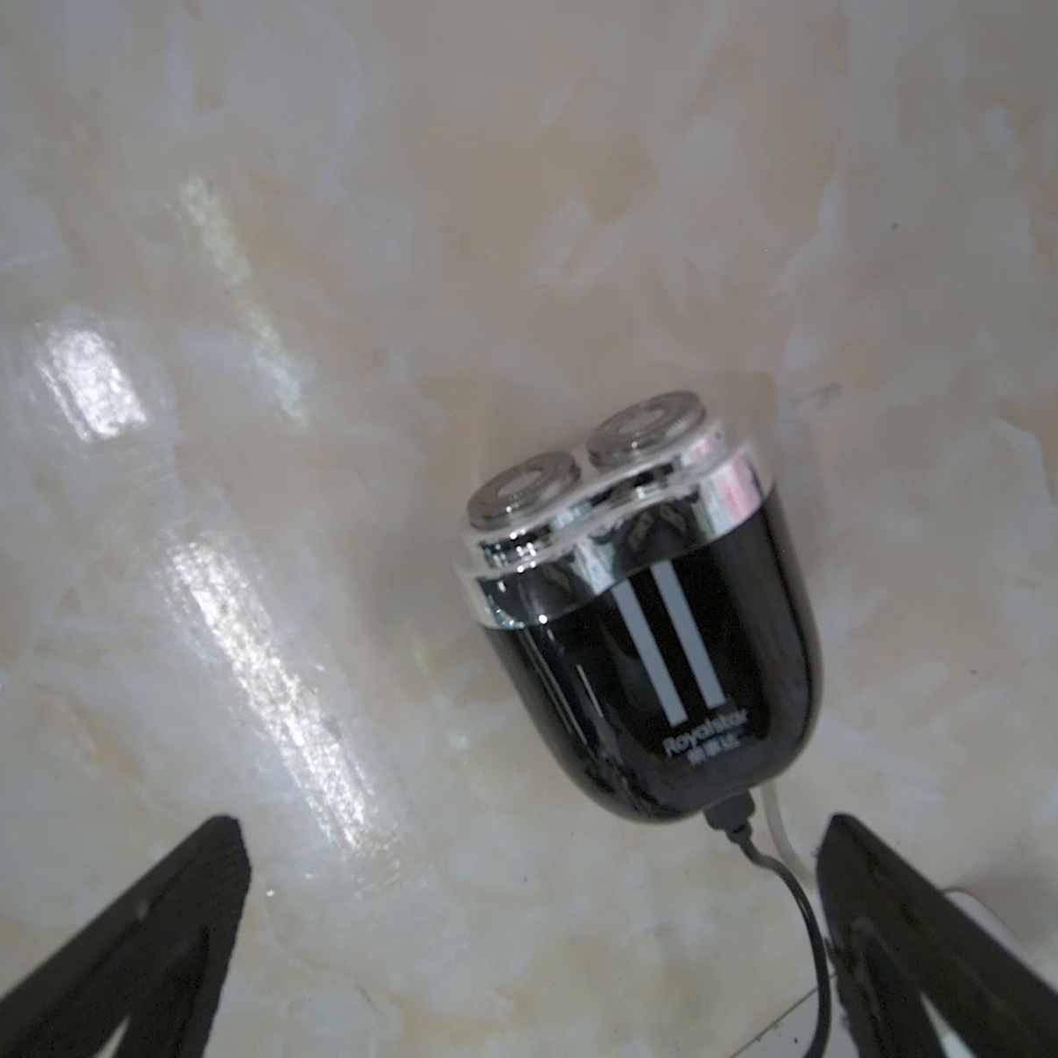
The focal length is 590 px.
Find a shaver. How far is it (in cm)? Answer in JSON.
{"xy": [626, 563], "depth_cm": 9.0}
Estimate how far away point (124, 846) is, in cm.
13.7
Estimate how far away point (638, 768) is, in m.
0.105
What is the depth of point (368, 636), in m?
0.127
